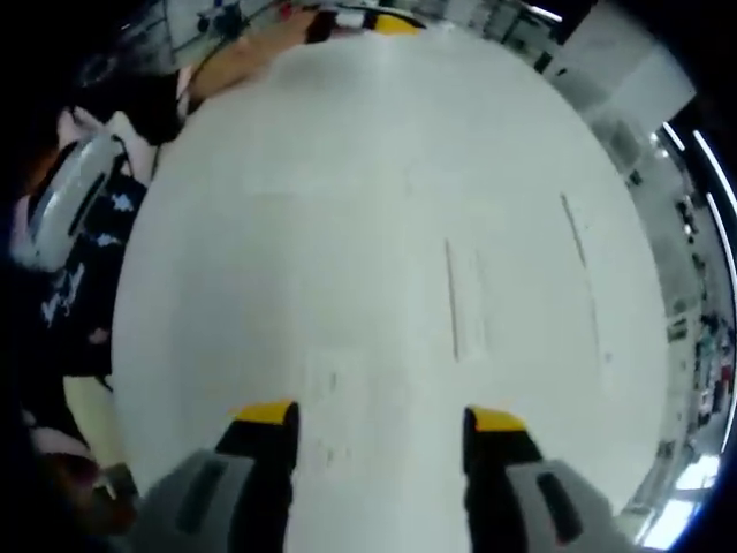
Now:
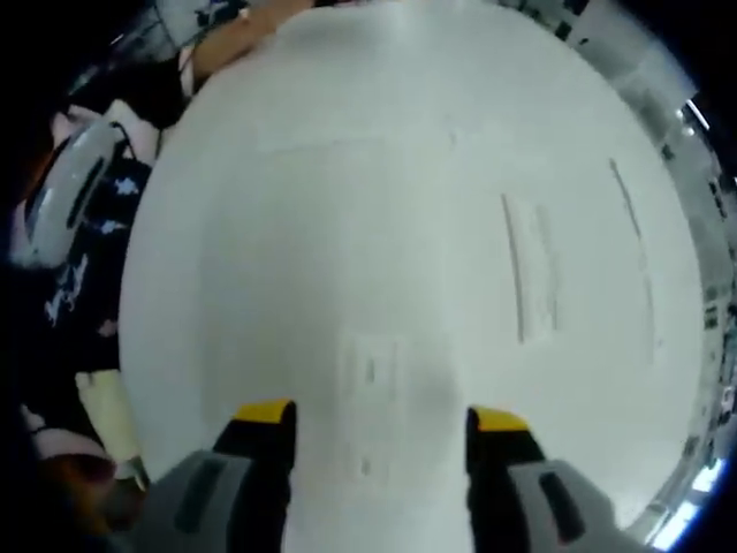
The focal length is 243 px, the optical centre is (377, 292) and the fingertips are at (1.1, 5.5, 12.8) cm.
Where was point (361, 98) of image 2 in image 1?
[335, 143]
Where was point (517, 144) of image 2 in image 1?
[467, 190]
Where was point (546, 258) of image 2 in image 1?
[481, 290]
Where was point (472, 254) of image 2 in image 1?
[415, 288]
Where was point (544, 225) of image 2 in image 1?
[480, 265]
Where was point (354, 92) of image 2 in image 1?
[329, 137]
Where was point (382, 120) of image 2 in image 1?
[351, 168]
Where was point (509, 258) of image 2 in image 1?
[447, 292]
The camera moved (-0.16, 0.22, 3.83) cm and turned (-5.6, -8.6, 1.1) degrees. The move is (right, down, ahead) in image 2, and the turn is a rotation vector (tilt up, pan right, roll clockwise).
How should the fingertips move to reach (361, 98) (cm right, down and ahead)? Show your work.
Same point in image 1: (335, 143)
Lens distortion: too large to triangulate
Depth ≈ 15.4 cm
Right of the camera ≈ -1.3 cm
Down from the camera ≈ -16.2 cm
Offset = (right, down, depth) − fingertips = (-1.3, -16.2, 15.4) − (1.1, 5.5, 12.8) = (-2.4, -21.7, 2.6) cm
If I closed now, would that point be between the fingertips? no
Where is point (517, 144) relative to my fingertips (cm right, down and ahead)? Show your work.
Same point in image 1: (467, 190)
Lens distortion: too large to triangulate
Depth ≈ 15.5 cm
Right of the camera ≈ 12.2 cm
Down from the camera ≈ -12.9 cm
Offset = (right, down, depth) − fingertips = (12.2, -12.9, 15.5) − (1.1, 5.5, 12.8) = (11.1, -18.4, 2.7) cm
If I closed now, would that point be between the fingertips? no
